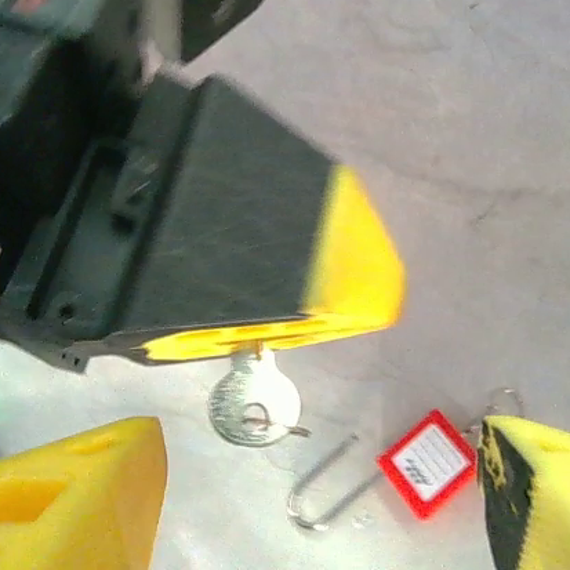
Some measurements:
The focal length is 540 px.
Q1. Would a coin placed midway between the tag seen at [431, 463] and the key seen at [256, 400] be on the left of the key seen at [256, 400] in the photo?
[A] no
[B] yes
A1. [A] no

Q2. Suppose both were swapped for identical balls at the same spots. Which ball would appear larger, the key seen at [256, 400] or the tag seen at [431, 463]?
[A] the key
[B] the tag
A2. [A] the key

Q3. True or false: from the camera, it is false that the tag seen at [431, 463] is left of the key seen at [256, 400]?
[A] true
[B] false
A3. [A] true

